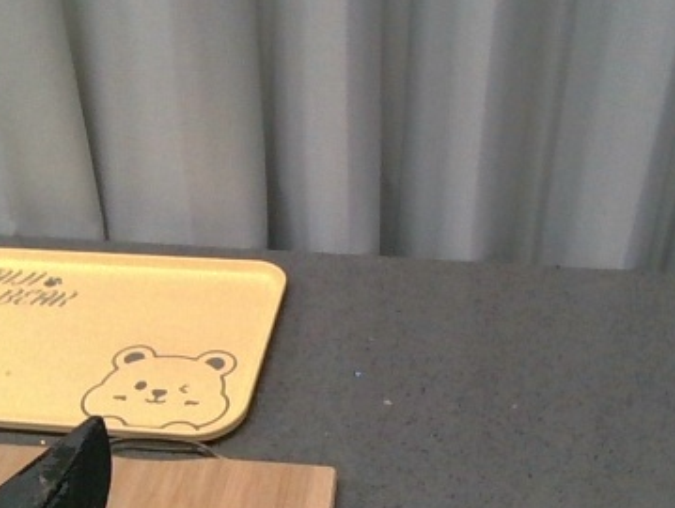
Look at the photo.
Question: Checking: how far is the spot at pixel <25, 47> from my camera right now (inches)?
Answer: It's roughly 24.7 in from the lens.

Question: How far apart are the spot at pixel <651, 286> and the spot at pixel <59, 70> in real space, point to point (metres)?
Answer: My estimate is 0.556 m.

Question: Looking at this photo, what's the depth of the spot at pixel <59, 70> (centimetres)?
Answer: The spot at pixel <59, 70> sits about 64.8 cm away.

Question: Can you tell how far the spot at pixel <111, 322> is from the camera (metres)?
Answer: 0.613 m, roughly.

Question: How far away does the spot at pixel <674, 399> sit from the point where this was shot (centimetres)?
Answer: Maybe 53.3 cm.

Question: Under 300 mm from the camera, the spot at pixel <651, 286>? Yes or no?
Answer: No.

